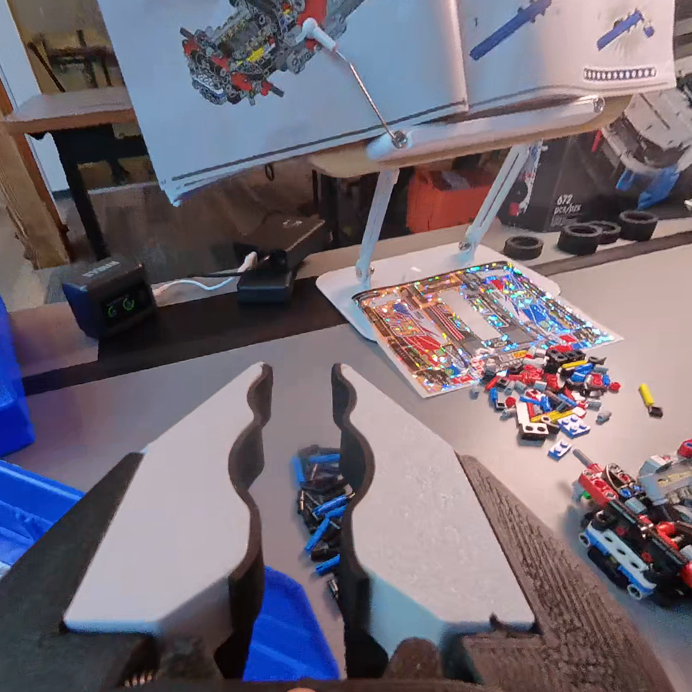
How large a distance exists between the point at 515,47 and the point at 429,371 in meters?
0.242

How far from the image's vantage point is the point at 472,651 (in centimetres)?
5.7

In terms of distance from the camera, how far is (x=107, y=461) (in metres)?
0.306

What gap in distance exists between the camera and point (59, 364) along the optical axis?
408mm

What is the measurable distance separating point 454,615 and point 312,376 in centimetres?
33.2

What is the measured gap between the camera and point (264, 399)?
4.87 inches

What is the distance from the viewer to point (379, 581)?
0.214 feet

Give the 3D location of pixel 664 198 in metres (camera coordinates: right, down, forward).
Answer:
(0.398, -0.173, 0.647)

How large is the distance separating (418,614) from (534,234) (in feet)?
2.137

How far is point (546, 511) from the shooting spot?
0.276m

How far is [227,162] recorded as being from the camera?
1.072 feet

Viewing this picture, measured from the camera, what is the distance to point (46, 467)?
30.0cm

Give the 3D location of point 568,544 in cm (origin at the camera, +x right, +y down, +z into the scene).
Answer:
(12.7, 11.8, 25.7)

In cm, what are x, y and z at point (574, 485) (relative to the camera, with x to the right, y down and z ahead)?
(13.5, 8.7, 27.3)

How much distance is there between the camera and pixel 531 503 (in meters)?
0.281

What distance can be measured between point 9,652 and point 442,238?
2.076ft
